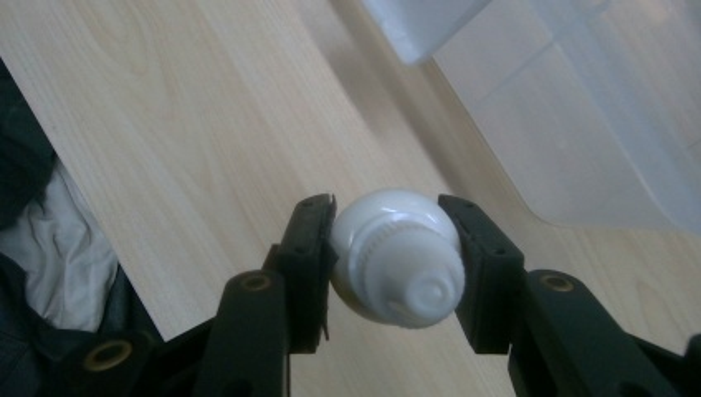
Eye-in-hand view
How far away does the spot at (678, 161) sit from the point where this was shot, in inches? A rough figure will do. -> Somewhere near 9 in.
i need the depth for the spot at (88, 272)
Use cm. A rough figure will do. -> Around 28 cm.
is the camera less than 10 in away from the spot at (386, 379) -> yep
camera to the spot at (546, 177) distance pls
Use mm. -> About 203 mm.
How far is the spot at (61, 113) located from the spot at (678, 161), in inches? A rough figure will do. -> About 15 in.
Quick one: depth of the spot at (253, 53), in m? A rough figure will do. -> 0.21 m, roughly.
